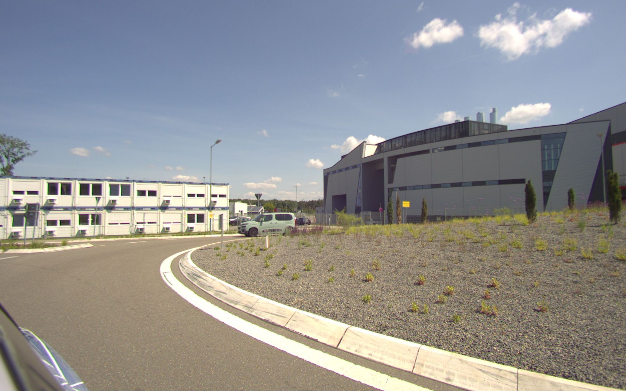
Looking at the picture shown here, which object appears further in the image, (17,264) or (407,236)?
(17,264)

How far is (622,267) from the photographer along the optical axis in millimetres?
4887

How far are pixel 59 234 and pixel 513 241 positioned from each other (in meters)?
36.2

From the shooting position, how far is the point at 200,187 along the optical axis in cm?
3646

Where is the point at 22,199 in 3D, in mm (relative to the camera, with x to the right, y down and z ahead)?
(-25513, 433, 29055)

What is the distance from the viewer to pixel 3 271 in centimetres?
847

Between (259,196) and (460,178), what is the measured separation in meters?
35.2

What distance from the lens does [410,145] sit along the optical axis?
65696 mm

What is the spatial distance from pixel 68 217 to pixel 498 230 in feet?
116

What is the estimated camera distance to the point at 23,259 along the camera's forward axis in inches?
466

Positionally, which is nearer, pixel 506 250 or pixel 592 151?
pixel 506 250

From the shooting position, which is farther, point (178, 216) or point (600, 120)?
point (600, 120)

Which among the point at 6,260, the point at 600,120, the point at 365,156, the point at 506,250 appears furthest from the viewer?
the point at 365,156

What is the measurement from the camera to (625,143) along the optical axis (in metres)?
54.2

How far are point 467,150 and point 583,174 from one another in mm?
14821

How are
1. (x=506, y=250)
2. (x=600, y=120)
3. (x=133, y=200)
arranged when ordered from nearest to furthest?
1. (x=506, y=250)
2. (x=133, y=200)
3. (x=600, y=120)

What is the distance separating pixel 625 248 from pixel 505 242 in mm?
1805

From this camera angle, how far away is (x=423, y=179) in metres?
57.7

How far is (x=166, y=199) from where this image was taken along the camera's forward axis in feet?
114

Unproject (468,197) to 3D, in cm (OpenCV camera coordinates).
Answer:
(2561, 45, 5203)

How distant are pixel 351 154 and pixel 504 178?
35150 mm

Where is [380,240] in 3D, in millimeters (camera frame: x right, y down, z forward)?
(1901, 1177, 8580)

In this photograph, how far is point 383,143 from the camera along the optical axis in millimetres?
73271
